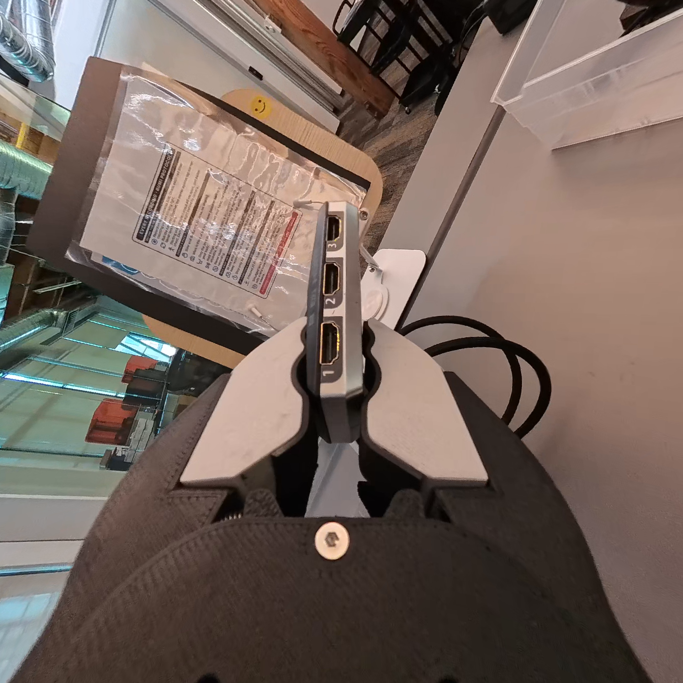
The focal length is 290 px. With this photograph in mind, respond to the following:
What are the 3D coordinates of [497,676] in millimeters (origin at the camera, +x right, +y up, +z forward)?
(20, -43, 37)

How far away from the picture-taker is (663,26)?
18.8 cm

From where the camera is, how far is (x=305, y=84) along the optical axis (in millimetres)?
3440

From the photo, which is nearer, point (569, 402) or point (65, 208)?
point (569, 402)

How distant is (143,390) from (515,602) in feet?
15.384

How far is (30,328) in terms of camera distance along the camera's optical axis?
4142 millimetres

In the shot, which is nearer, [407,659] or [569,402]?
[407,659]

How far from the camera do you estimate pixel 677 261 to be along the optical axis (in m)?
0.219

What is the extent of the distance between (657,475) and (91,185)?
0.603 metres

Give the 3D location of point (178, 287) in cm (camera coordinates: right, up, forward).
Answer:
(-21.7, 7.2, 38.1)

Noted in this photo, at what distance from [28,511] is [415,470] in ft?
11.626

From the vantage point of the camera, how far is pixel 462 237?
0.409m

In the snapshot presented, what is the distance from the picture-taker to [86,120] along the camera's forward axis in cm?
39.4

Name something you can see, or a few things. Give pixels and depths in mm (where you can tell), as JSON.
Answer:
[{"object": "grey HDMI switch", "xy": [338, 307], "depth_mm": 96}, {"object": "clear box", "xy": [598, 85]}, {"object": "plastic sleeve", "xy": [206, 221], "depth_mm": 370}]

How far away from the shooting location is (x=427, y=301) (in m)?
0.426

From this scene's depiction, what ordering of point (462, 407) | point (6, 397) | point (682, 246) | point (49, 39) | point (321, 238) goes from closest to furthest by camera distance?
1. point (462, 407)
2. point (321, 238)
3. point (682, 246)
4. point (49, 39)
5. point (6, 397)

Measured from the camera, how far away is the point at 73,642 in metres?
0.041

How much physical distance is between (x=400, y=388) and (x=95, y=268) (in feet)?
1.443
